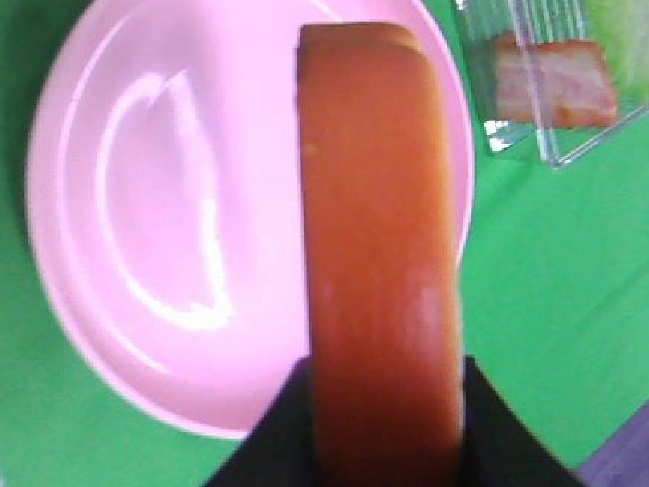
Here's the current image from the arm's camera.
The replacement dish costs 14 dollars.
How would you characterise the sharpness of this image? Rather soft and blurry
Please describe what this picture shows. A long, orange-red object is seen close to the camera in front of a pink plate on a green surface, with a clear container holding a pink, bacon-like item and something pale green at the upper right.
What's the distance to the plate near (x=158, y=188) from the camera position in centimeters? Approximately 29.8 centimeters.
Which is the closer of the two, the surface at (x=546, y=90) or the spot near (x=381, y=188)? The spot near (x=381, y=188).
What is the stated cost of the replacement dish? 14 dollars
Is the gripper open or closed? This cannot be determined with certainty, because an object in the foreground hides the space between the dark parts at the bottom edge.
